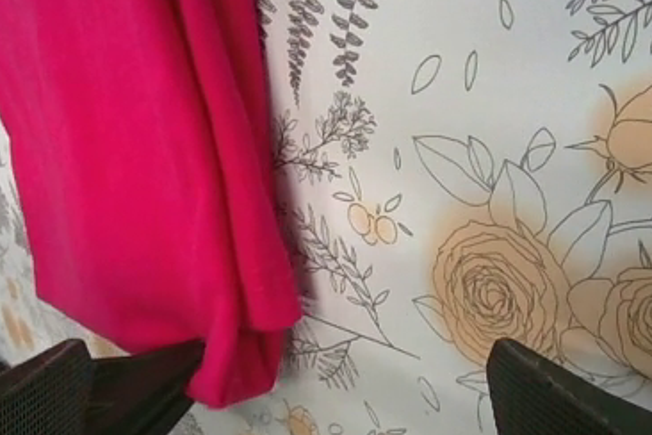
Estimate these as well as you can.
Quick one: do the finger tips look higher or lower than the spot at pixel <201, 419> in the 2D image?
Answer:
higher
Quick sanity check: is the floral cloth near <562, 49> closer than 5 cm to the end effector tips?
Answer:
nope
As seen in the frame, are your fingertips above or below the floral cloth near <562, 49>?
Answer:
below
